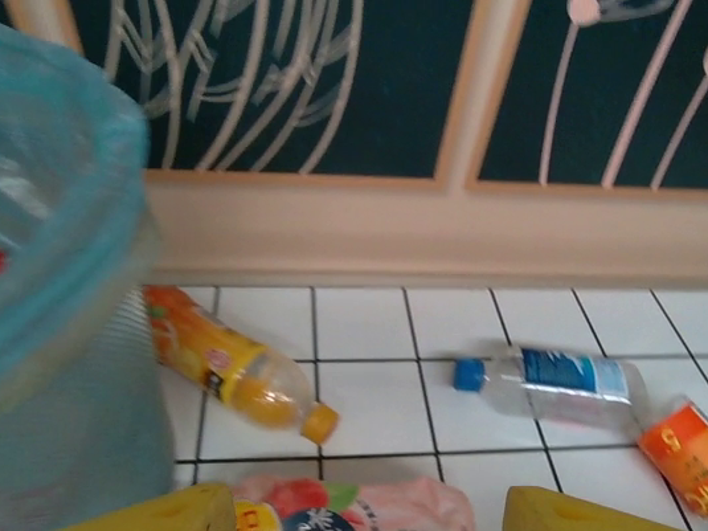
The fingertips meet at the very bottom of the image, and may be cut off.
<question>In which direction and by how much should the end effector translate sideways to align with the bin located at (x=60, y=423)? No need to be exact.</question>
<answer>That's 126 millimetres left.</answer>
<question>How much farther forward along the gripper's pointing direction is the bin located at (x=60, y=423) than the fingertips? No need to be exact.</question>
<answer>Around 103 millimetres to go.</answer>
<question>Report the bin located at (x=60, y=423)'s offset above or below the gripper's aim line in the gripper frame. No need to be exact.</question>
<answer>Move 61 millimetres down.</answer>
